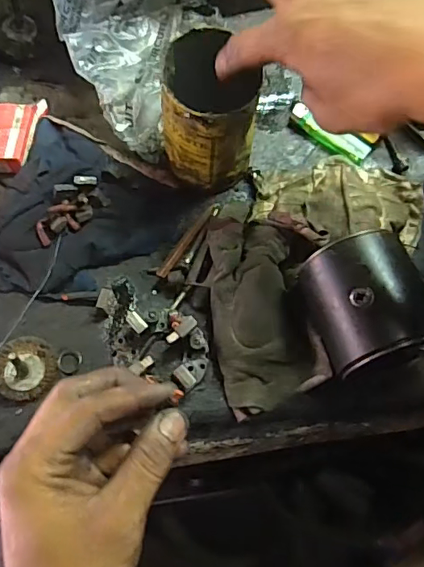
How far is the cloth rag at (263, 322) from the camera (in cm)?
37.8
